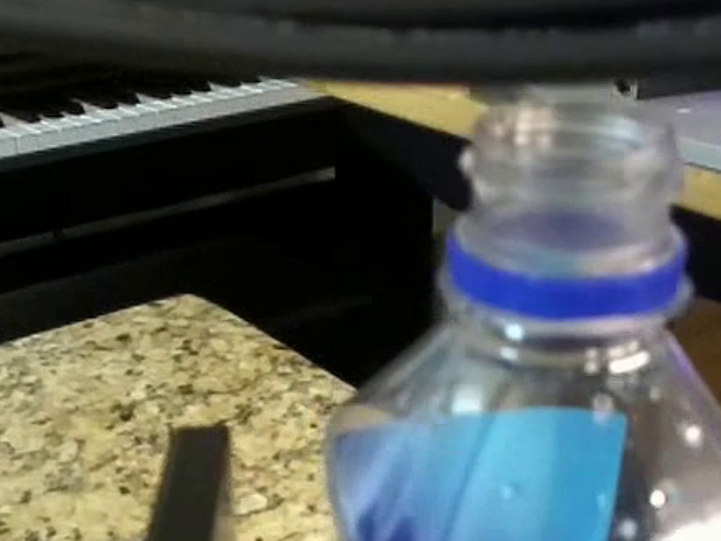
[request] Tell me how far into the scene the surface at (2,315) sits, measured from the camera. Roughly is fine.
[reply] Somewhere near 134 centimetres.
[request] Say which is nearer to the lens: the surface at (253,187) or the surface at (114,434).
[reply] I'd say the surface at (114,434).
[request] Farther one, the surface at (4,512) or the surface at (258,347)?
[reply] That's the surface at (258,347).
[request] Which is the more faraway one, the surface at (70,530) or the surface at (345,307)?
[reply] The surface at (345,307) is further.
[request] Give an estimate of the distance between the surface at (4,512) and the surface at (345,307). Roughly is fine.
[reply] It comes to 111 centimetres.
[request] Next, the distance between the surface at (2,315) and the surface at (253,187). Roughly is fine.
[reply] It's about 34 centimetres.
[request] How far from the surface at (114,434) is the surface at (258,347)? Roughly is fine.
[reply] It comes to 9 centimetres.
